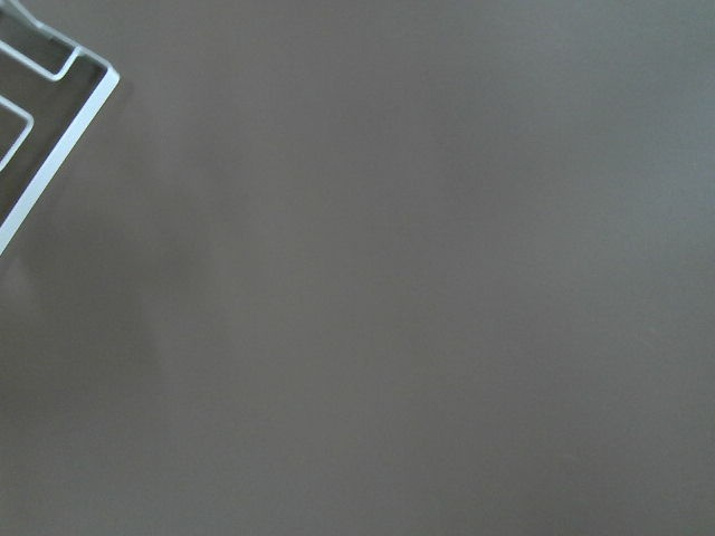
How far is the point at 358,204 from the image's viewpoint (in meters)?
0.327

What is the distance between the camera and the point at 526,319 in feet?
1.074

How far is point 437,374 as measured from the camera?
31.7 centimetres

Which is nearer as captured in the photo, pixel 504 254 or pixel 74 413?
pixel 74 413

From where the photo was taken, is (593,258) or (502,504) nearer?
(502,504)

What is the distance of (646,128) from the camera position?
362mm

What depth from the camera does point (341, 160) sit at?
326 millimetres

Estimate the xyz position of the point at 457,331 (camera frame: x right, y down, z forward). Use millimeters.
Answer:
(62, 37, 323)

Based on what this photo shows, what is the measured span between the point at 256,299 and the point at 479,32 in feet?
0.753

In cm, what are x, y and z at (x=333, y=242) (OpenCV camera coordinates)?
(-1.5, -1.8, 32.5)

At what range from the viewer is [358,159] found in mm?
328

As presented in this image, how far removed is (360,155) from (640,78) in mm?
212

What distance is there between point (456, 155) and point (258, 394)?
0.637 ft

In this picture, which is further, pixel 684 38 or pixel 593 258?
pixel 684 38

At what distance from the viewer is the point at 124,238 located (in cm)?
30.5

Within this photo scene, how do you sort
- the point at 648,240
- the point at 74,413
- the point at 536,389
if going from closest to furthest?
the point at 74,413 → the point at 536,389 → the point at 648,240

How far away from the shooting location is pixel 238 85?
0.322 m

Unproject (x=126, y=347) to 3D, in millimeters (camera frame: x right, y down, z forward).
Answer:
(-133, 44, 299)

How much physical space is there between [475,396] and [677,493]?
0.459 ft

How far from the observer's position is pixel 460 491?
306 mm

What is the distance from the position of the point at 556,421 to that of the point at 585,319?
0.218ft

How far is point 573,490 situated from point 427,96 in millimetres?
261

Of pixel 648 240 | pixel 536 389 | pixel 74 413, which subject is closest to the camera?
pixel 74 413
